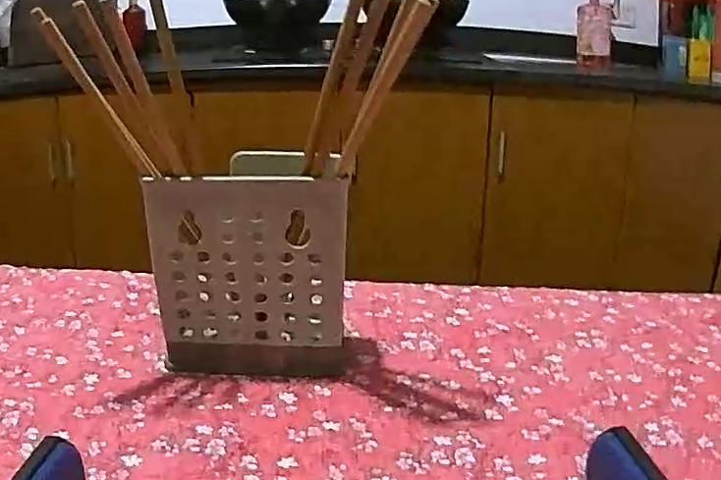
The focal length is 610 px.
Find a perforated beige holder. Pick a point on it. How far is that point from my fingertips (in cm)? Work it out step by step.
Where the fingertips would meet: pixel (342, 430), depth ≈ 12.9 cm
Perforated beige holder: pixel (248, 252), depth ≈ 38.9 cm
Ahead = object depth − fingertip depth = 38.9 − 12.9 = 26.0 cm
Right of the fingertips ≈ -5.8 cm
Down from the fingertips ≈ -4.4 cm
Distance = √(ahead² + right² + down²) = √(26.0² + (-5.8)² + (-4.4)²) = 27.0 cm
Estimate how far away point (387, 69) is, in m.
0.321
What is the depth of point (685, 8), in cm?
176.7
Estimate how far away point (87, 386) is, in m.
0.402
